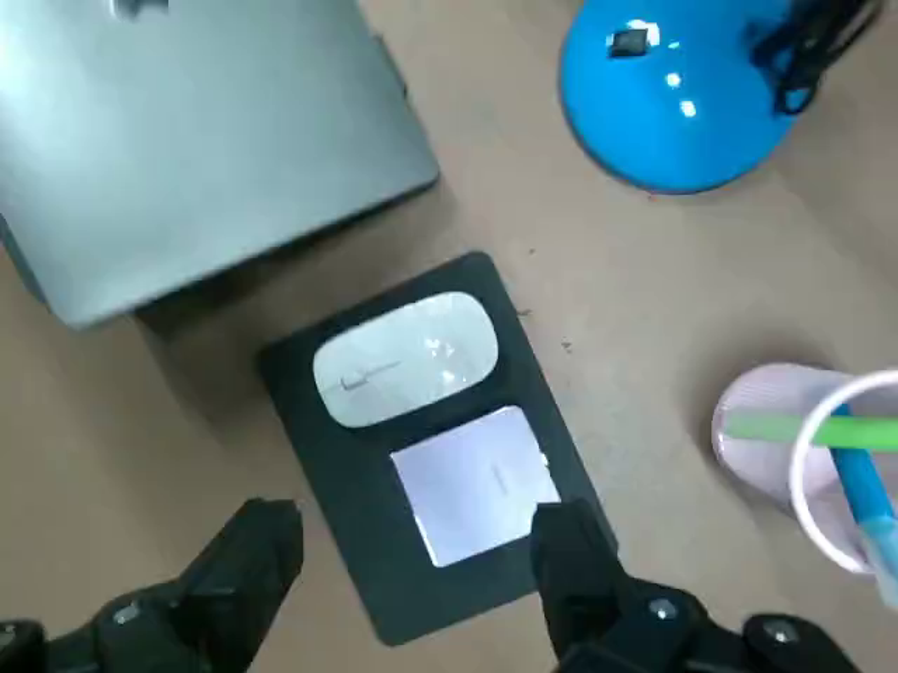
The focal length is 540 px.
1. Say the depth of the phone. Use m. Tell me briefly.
It's 0.33 m away.
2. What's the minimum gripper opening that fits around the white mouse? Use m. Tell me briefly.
Something like 0.06 m.
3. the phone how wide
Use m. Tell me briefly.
0.09 m or so.
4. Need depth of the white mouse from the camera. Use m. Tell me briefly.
Around 0.31 m.
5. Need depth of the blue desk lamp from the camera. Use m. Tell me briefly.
Roughly 0.31 m from the viewpoint.
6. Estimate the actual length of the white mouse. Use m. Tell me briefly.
Maybe 0.11 m.
